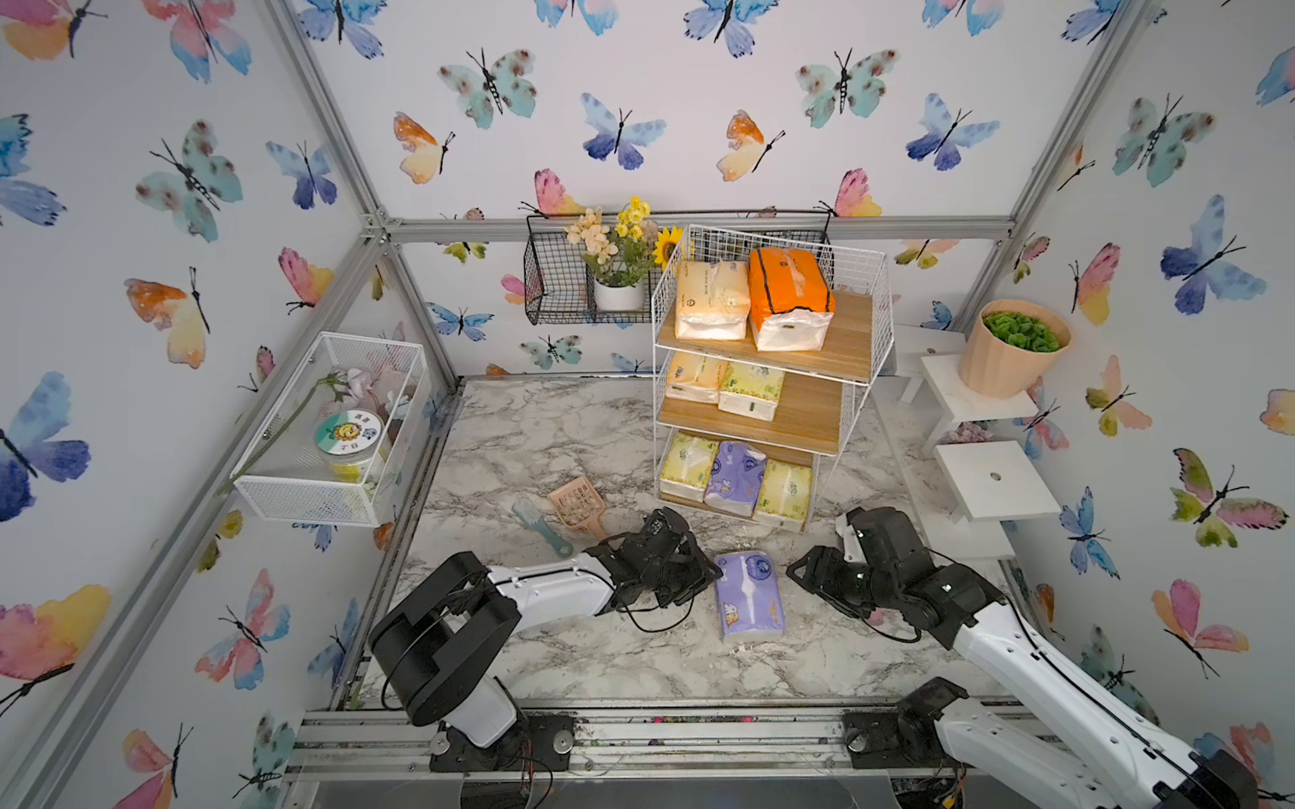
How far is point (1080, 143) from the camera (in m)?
0.82
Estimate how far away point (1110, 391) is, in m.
0.77
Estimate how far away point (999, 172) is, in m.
0.89
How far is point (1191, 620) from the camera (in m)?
0.64
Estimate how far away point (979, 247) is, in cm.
99.9
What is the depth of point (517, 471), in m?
1.07
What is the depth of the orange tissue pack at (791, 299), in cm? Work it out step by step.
Edge pixels: (746, 299), (836, 299)
True span: about 11.6 cm
Span in pixels = 836 - 746 = 90 px
Focal length: about 510 px
Depth = focal length * true span / span in pixels = 510 * 11.6 / 90 = 65.7 cm
